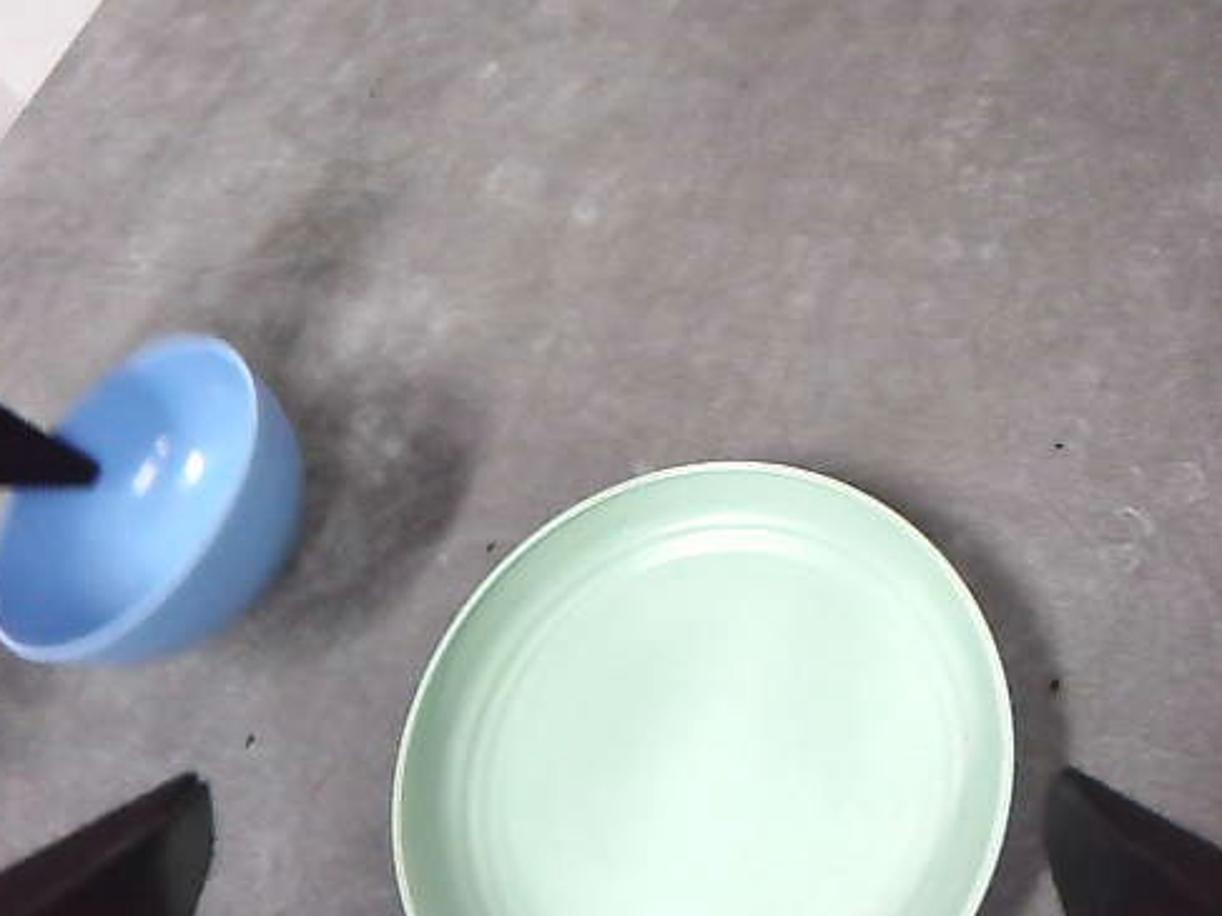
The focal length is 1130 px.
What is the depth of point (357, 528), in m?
0.477
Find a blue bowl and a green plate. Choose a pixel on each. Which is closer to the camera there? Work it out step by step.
Blue bowl: at (146, 500), depth ≈ 48.7 cm
Green plate: at (701, 779), depth ≈ 35.7 cm
Comparison: 35.7 < 48.7
Closer: green plate
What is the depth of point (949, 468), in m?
0.379
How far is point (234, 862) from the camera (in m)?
0.423
